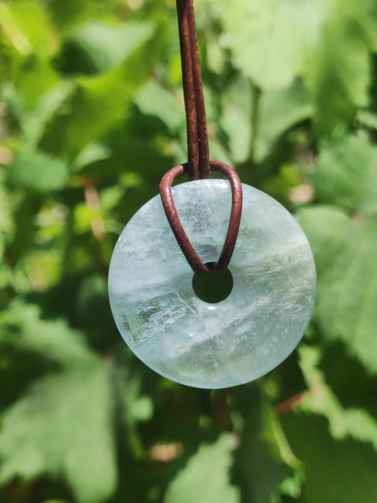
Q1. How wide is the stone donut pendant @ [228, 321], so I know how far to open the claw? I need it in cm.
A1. 4.3 centimeters

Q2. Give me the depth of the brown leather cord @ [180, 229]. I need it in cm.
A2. 14.4 centimeters

